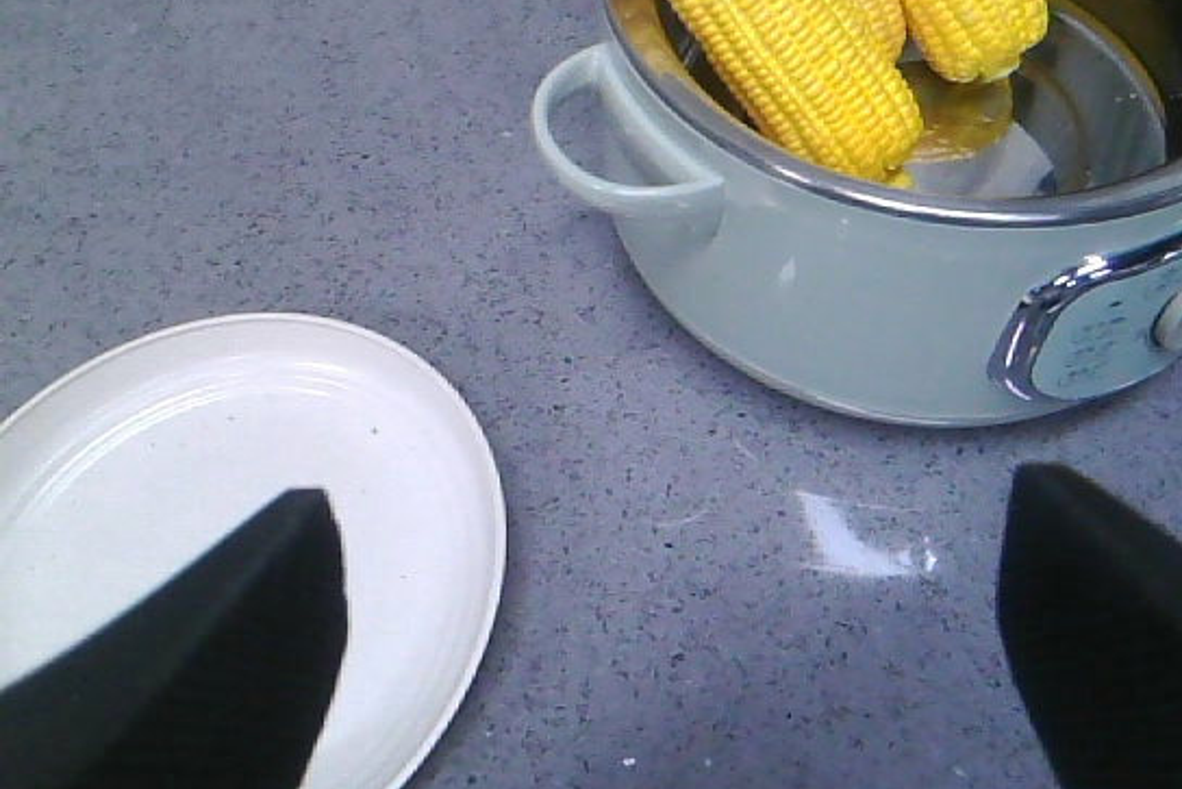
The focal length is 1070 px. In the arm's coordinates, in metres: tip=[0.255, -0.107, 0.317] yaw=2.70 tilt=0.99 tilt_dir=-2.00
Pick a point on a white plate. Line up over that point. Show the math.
White plate: at (157, 446)
Going straight down, the gripper lands: below the picture
Error right in the picture ≈ -0.188 m
Error up in the picture ≈ 0.131 m
Picture right, in the arm's axes = (cos(yaw), sin(yaw)) = (cos(2.70), sin(2.70)) = (-0.904, 0.427)
Picture up, in the arm's axes = (-sin(yaw), cos(yaw)) = (-0.427, -0.904)
Move = error right * picture right + error up * picture up = -0.188 * (-0.904, 0.427) + 0.131 * (-0.427, -0.904) = (0.114, -0.199) m
Target = tip + move = (0.255, -0.107) + (0.114, -0.199) = (0.369, -0.306) m
Distance to move = sqrt(0.114^2 + (-0.199)^2) = 0.229 m
Lined up before moving (within 0.02 m)? 0.229 >= 0.02, so no
